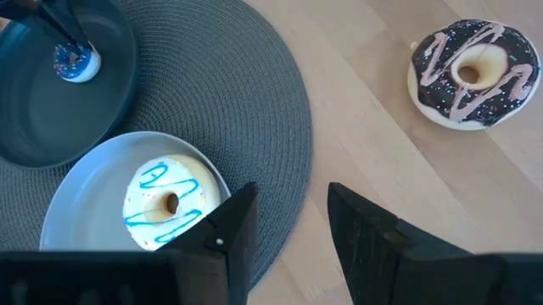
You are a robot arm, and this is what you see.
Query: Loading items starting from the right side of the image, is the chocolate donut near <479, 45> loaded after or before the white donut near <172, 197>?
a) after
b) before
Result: b
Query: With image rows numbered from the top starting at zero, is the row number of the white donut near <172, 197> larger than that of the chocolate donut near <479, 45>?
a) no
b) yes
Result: b
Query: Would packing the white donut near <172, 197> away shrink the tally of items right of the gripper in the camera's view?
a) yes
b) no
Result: b
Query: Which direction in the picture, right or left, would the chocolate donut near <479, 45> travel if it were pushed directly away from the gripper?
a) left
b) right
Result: b
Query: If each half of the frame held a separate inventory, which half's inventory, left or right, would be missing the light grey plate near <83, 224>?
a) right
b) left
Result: a
